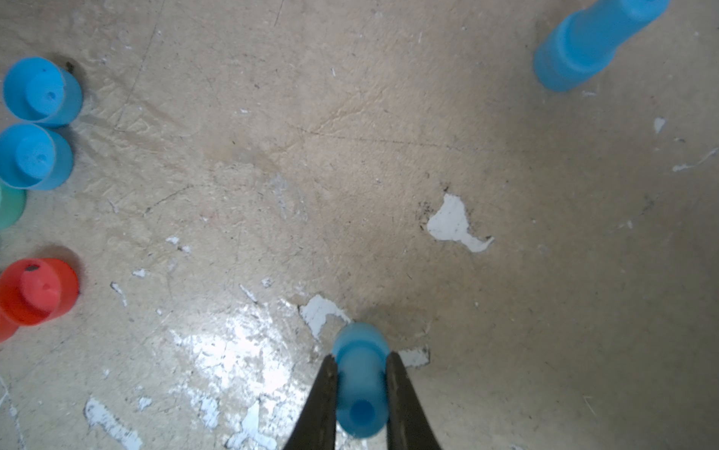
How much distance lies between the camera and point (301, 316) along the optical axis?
117 mm

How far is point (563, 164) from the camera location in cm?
12.2

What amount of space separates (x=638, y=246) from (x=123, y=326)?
0.242 metres

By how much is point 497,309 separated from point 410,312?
4.1 cm

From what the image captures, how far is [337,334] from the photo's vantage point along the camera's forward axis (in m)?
0.117

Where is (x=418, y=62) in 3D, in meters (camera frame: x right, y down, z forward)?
(0.028, -0.072, 0.121)

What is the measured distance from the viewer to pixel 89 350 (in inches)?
4.49

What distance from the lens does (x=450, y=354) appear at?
119 millimetres

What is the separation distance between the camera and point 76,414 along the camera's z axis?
114mm

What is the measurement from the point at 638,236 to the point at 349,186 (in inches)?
5.52

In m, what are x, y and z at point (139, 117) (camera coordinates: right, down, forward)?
(-0.101, -0.046, 0.116)

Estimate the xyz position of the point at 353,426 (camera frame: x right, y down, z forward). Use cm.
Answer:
(-0.2, 5.8, 7.9)

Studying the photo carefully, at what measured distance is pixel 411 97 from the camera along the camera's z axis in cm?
12.0

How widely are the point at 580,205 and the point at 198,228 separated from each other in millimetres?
179

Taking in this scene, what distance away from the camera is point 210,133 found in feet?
0.383

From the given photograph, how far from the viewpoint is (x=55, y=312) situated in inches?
4.27

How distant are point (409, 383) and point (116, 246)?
0.135 meters

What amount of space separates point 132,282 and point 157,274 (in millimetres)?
12
